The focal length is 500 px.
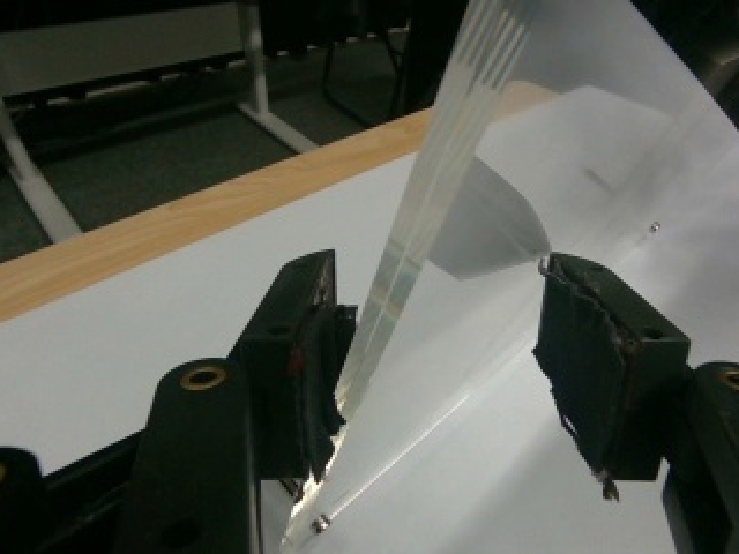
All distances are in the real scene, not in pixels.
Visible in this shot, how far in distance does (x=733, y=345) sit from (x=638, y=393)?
277 mm

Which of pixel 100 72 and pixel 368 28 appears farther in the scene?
pixel 368 28

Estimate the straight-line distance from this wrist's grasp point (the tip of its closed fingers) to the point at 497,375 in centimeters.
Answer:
16.5

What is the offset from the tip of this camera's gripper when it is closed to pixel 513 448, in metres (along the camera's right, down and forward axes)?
(0.052, 0.073, 0.118)

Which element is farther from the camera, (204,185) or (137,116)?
(137,116)

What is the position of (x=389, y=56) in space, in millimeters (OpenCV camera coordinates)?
(96, -1046, 2372)

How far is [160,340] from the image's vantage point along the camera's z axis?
0.28 metres

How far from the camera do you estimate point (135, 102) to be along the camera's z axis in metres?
1.96

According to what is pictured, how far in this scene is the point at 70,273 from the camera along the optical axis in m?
0.34

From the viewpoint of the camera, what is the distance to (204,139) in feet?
5.77

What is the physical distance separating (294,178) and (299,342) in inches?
14.95

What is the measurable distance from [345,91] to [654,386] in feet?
7.14

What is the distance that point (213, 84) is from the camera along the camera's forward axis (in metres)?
2.12

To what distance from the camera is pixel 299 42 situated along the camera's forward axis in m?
2.24

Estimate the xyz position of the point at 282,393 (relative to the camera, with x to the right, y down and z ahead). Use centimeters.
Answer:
(-1.3, 1.7, 7.5)

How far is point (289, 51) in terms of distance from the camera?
7.527 feet

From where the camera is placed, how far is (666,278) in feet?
1.07

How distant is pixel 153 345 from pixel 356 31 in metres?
2.37

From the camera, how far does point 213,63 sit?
6.953 ft

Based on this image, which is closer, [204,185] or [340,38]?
[204,185]

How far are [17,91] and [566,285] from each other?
1720 mm

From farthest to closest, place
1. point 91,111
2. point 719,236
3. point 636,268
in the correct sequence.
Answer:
point 91,111 > point 719,236 > point 636,268

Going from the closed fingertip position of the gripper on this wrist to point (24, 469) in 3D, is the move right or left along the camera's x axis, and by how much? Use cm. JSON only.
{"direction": "left", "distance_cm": 5.4}

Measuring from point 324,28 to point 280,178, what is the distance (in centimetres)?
208.4

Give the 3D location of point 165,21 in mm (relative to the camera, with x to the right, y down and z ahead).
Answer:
(-629, -788, 1573)

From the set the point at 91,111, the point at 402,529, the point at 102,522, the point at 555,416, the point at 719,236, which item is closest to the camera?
the point at 102,522

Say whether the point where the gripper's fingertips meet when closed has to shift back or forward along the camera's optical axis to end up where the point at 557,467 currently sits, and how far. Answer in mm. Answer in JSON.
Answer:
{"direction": "forward", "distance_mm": 112}
